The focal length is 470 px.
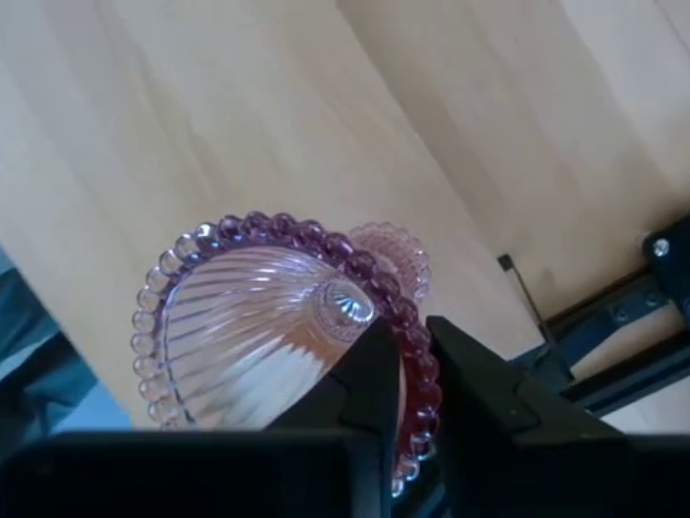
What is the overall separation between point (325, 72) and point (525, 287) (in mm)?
220

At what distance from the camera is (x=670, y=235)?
0.277m

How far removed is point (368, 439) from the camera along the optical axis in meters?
0.055

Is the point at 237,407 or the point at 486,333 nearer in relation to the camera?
the point at 237,407

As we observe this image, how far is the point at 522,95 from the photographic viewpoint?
11.81 inches

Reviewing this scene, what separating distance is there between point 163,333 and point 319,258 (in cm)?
4.2

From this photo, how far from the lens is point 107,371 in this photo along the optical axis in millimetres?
238

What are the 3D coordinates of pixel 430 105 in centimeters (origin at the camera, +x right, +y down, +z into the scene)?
(5.9, -10.4, 31.4)

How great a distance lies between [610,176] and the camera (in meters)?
0.299

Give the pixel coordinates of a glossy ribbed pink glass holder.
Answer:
(266, 338)

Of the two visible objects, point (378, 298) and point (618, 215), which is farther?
point (618, 215)

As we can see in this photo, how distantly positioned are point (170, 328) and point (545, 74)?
11.16 inches

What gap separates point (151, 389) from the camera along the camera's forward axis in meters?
0.114

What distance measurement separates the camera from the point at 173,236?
0.213 meters

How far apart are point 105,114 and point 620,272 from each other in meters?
0.320

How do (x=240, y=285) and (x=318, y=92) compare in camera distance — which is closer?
(x=240, y=285)

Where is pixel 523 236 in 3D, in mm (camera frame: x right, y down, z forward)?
(126, -16, 320)

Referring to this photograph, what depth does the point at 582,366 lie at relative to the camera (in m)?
0.321
